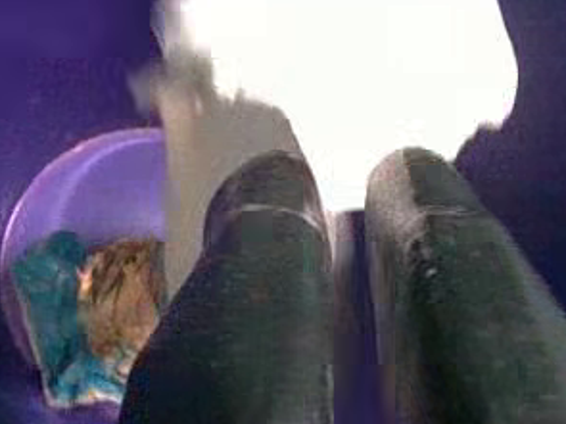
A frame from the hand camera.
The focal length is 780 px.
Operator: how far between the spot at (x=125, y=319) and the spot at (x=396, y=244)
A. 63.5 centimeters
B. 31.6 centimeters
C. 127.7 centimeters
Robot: B
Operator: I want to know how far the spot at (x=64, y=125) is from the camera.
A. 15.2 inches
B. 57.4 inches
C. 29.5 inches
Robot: A
